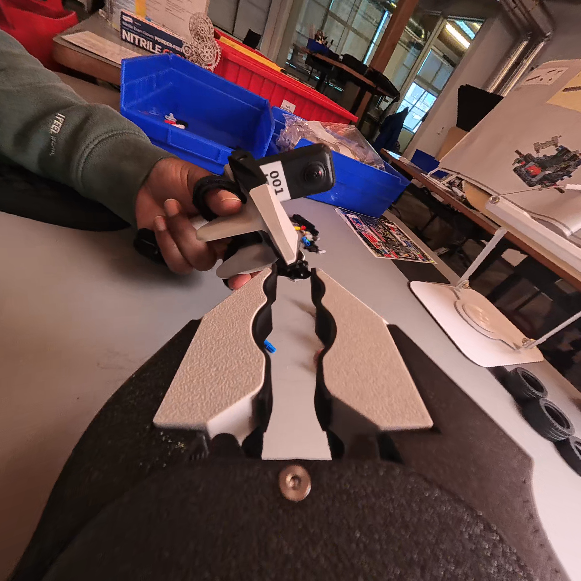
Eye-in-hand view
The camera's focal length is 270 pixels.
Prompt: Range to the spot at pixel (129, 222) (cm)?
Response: around 25.9 centimetres

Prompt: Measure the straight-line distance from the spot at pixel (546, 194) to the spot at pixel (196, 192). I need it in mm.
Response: around 435 millimetres

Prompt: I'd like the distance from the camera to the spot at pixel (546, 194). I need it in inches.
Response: around 13.7 inches

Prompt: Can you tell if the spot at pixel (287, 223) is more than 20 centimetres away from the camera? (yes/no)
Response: no

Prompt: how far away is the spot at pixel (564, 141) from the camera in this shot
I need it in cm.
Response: around 35.2 centimetres

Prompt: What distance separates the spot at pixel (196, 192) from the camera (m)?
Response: around 0.186 metres

